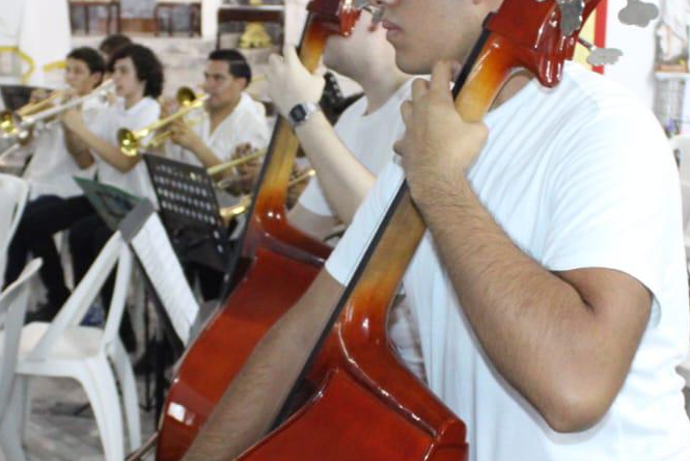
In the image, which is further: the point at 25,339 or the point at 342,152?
the point at 25,339

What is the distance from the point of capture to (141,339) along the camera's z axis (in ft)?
18.5

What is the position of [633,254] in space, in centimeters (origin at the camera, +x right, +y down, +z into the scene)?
(24, 2, 107)

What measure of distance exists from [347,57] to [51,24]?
27.8 ft

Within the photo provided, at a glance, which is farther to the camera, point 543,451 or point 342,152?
point 342,152

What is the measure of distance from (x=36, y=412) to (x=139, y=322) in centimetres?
131

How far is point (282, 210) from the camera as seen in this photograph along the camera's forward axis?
7.33 ft

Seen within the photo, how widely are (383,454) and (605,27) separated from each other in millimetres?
6212

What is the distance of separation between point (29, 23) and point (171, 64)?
5.42ft

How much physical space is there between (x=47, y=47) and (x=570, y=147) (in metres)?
9.49

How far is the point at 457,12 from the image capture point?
1250 millimetres

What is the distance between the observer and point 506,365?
1.03 meters

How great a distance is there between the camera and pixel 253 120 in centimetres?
513

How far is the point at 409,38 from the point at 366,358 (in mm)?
325

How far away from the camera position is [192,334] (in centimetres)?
303

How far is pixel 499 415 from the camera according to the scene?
1209 millimetres

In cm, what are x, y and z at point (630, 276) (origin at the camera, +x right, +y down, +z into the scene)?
(24, 4, 106)

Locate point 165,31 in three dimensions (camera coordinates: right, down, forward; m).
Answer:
(-1.83, -2.02, 12.66)

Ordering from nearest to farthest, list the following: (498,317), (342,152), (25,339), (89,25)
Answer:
1. (498,317)
2. (342,152)
3. (25,339)
4. (89,25)

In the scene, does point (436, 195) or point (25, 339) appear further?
point (25, 339)

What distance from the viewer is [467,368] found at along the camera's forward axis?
124cm

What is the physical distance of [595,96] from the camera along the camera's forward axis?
1175 mm

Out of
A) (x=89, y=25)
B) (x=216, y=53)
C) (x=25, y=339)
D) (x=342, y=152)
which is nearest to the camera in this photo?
(x=342, y=152)
